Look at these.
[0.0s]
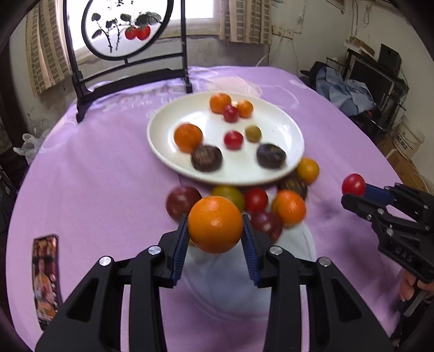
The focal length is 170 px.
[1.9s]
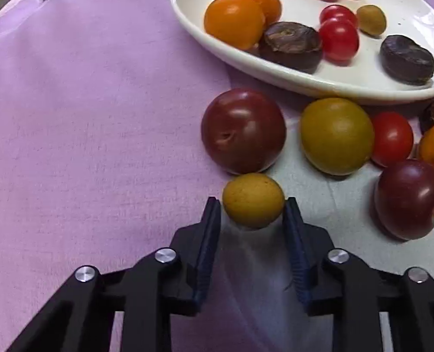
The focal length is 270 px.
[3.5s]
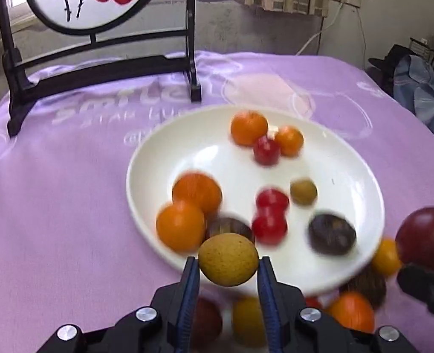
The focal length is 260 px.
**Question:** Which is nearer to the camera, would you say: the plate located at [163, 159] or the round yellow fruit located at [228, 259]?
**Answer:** The round yellow fruit.

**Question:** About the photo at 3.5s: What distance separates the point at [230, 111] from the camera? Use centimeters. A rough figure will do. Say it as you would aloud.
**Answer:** Thirty-four centimetres.

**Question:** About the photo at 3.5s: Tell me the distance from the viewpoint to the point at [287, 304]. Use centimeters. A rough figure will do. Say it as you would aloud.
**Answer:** Eight centimetres.

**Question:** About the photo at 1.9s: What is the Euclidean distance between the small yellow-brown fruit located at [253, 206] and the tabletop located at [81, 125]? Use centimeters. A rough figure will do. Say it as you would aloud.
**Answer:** Thirteen centimetres.

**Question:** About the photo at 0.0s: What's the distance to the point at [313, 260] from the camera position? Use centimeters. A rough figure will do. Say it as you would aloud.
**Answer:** Fifteen centimetres.

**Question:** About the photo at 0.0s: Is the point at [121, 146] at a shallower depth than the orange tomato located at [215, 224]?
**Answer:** No.

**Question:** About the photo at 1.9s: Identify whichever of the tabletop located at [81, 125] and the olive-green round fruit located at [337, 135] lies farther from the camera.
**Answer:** The tabletop.

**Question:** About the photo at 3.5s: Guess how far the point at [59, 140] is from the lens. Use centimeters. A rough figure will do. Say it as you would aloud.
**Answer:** Thirty-three centimetres.

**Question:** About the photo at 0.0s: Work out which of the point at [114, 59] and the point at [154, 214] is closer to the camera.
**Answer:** The point at [154, 214].

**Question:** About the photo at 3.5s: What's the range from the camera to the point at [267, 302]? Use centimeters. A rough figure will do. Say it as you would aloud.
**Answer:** Nine centimetres.

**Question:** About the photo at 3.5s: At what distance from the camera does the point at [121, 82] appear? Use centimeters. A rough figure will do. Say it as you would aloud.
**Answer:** Forty-seven centimetres.

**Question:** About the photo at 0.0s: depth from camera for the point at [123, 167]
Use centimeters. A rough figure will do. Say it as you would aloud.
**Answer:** Twenty-four centimetres.

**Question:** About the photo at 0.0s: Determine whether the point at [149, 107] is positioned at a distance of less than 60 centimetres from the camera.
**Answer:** Yes.

